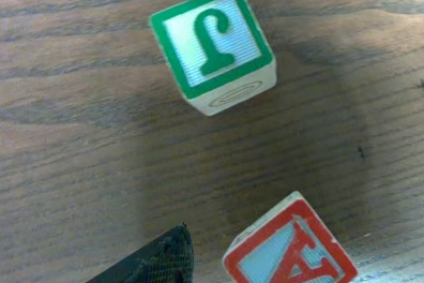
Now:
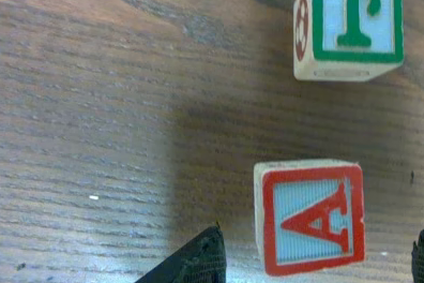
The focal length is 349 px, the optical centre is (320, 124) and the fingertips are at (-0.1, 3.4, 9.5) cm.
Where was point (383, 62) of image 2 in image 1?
[256, 69]
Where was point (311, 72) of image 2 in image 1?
[207, 106]
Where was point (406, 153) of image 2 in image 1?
[345, 133]
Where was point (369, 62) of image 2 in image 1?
[242, 76]
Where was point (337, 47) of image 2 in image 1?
[204, 78]
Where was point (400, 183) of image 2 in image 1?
[352, 162]
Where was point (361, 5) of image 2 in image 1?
[210, 29]
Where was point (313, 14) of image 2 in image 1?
[169, 59]
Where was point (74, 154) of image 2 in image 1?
[46, 274]
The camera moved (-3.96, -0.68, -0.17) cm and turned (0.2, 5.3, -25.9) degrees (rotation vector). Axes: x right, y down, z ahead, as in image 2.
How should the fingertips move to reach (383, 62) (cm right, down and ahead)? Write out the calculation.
Same point in image 1: (256, 69)
Lens distortion: small
Corrected for the turn = (256, 69) rotated by (-0.2, -5.3, 25.9) degrees = (254, 39)
Parallax in x = 254 − 383 = -129 px
Pixels from centre = 254 − 320 = -66 px
Depth = (focal length × move right − pixels from centre × move ahead) / parallax = (349 × (-3.96) − (-66) × (-0.17)) / (-129) = (-1382.04 − 11.22) / (-129) = -1393.26 / (-129) = 10.8 cm
Right of the camera = (x − centre x) × depth / focal length = (383 − 320) × 10.8 / 349 = 1.9 cm
Down from the camera = (y − centre y) × depth / focal length = (62 − 124) × 10.8 / 349 = -1.9 cm
Offset = (right, down, depth) − fingertips = (1.9, -1.9, 10.8) − (-0.1, 3.4, 9.5) = (2.0, -5.3, 1.3) cm
Between the fingers? no
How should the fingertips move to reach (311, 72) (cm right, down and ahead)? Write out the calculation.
Same point in image 1: (207, 106)
Lens distortion: small
Corrected for the turn = (207, 106) rotated by (-0.2, -5.3, 25.9) degrees = (191, 50)
Parallax in x = 191 − 311 = -120 px
Pixels from centre = 191 − 320 = -129 px
Depth = (focal length × move right − pixels from centre × move ahead) / parallax = (349 × (-3.96) − (-129) × (-0.17)) / (-120) = (-1382.04 − 21.93) / (-120) = -1403.97 / (-120) = 11.7 cm
Right of the camera = (x − centre x) × depth / focal length = (311 − 320) × 11.7 / 349 = -0.3 cm
Down from the camera = (y − centre y) × depth / focal length = (72 − 124) × 11.7 / 349 = -1.7 cm
Offset = (right, down, depth) − fingertips = (-0.3, -1.7, 11.7) − (-0.1, 3.4, 9.5) = (-0.2, -5.1, 2.2) cm
Between the fingers? no
